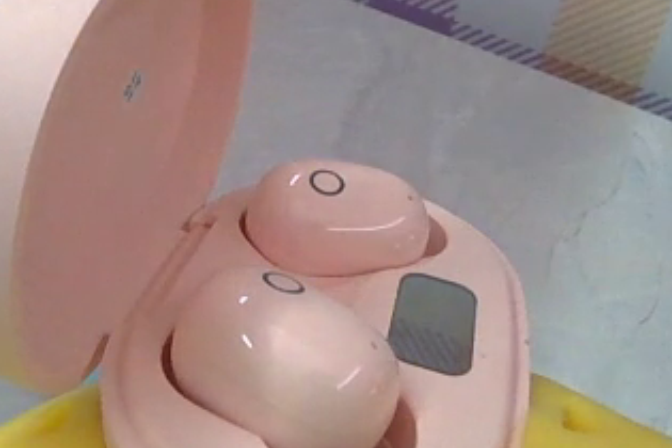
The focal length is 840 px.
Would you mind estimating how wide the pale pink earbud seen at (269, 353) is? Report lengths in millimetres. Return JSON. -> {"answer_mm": 14}
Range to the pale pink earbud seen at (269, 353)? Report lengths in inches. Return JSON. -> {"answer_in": 2.7}
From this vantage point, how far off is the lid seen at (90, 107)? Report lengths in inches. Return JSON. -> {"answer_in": 2.8}
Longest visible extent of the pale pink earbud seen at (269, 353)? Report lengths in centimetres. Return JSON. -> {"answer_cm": 2.0}
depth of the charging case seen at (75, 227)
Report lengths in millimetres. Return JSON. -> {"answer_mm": 73}
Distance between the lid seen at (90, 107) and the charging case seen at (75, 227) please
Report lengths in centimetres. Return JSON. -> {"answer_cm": 1.1}
